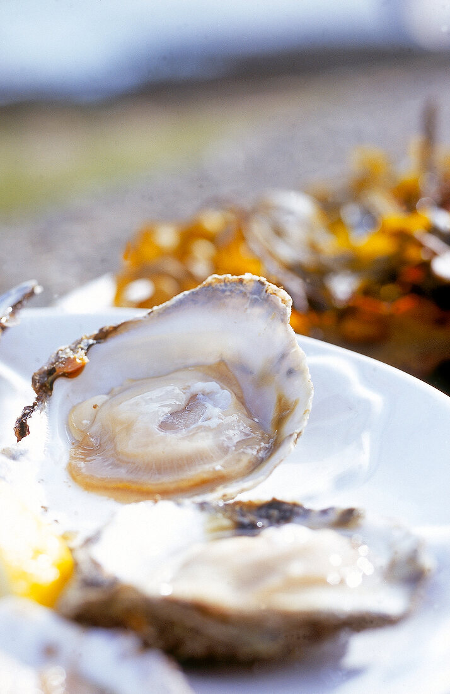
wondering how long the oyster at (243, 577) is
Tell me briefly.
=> It's about 9.0 cm long.
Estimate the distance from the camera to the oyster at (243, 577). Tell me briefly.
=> The camera is 23.6 cm from the oyster at (243, 577).
